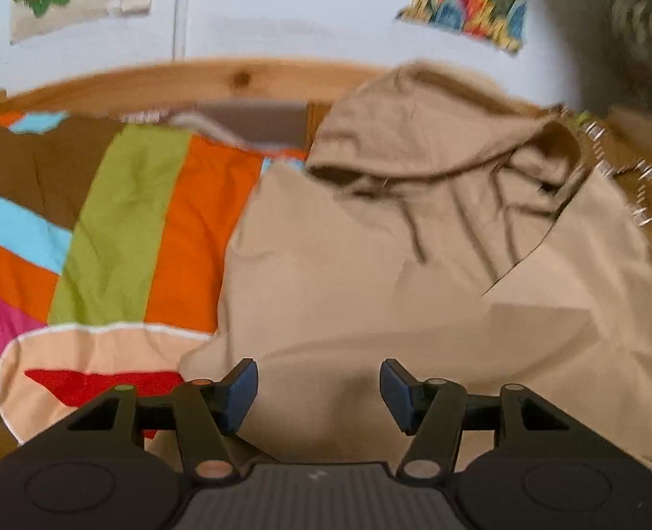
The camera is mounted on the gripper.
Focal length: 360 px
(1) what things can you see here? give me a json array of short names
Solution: ["beige hooded jacket", "colourful patchwork fabric", "wooden rail", "white wall", "black gripper"]
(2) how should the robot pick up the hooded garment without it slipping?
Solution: pinch a thick fold of the fabric firmly and lift it slowly so it doesn't slide out or snag.
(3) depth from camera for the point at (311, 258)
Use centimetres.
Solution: 28.4 centimeters.
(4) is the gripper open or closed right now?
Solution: the gripper is open, with a clear gap between its two fingers.
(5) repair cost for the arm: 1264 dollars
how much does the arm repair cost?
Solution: the arm repair costs 1264 dollars.
